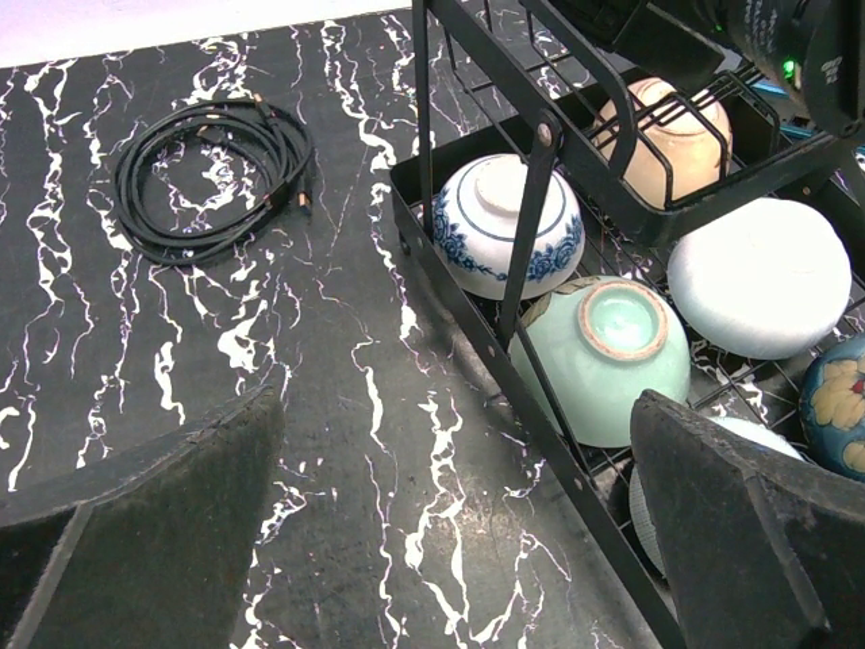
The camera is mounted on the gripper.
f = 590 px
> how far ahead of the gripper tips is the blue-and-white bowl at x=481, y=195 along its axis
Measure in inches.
9.3 in more.
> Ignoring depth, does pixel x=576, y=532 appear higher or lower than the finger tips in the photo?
In the photo, pixel x=576, y=532 appears lower than the finger tips.
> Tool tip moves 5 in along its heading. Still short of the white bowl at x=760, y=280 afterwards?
yes
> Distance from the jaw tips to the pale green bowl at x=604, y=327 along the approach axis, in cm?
Roughly 13.9 cm ahead of the tips.
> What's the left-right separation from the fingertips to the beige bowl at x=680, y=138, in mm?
Something like 153 mm right.
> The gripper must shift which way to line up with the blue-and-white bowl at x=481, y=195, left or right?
That's right.
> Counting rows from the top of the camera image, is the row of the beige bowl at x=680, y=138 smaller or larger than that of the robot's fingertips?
The row number is smaller for the beige bowl at x=680, y=138.
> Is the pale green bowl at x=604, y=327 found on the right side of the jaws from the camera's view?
yes
